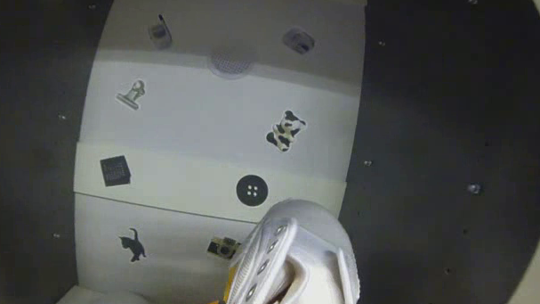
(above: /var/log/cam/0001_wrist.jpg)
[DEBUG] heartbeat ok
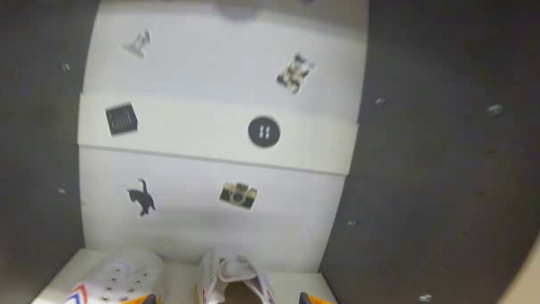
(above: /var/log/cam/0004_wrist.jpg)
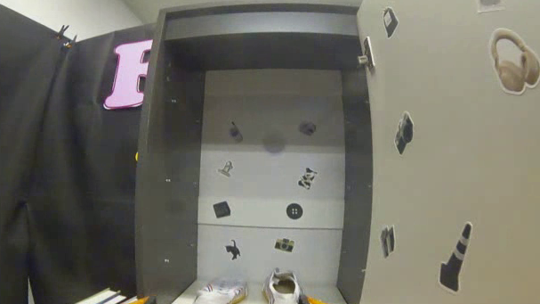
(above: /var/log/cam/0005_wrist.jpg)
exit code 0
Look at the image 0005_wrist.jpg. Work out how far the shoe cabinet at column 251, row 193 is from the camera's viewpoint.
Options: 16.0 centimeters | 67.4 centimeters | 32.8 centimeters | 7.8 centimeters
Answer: 67.4 centimeters
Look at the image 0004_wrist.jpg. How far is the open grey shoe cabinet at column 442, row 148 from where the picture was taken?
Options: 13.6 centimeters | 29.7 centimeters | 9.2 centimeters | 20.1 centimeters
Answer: 20.1 centimeters
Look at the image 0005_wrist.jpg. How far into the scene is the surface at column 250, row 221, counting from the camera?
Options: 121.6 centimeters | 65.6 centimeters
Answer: 65.6 centimeters
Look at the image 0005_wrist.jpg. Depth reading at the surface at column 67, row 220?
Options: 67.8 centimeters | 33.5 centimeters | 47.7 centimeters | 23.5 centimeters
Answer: 67.8 centimeters
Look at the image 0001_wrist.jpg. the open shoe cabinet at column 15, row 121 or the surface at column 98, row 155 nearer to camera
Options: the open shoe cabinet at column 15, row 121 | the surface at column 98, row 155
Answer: the open shoe cabinet at column 15, row 121
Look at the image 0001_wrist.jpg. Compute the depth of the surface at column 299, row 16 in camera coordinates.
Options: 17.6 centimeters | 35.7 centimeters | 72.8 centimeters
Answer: 35.7 centimeters
